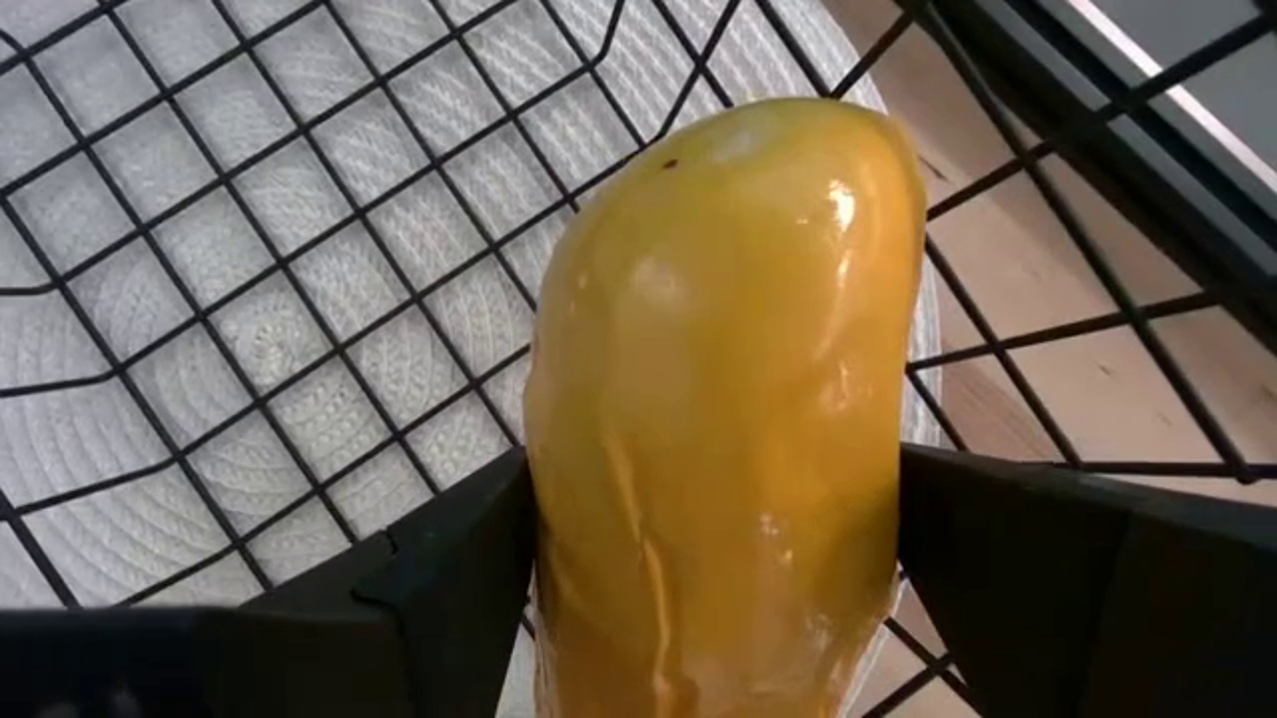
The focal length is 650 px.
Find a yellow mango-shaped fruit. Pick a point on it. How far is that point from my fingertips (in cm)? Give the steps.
Where the fingertips would meet: at (709, 471), depth ≈ 10.9 cm
Yellow mango-shaped fruit: at (721, 399), depth ≈ 7.6 cm
Ahead = object depth - fingertip depth = 7.6 - 10.9 = -3.3 cm
Right of the fingertips ≈ -0.2 cm
Down from the fingertips ≈ -1.4 cm
Straight-line distance = sqrt(ahead^2 + right^2 + down^2) = sqrt((-3.3)^2 + (-0.2)^2 + (-1.4)^2) = 3.6 cm
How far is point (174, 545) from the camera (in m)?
0.181
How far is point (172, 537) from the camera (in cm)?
18.1
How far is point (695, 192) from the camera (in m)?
0.078
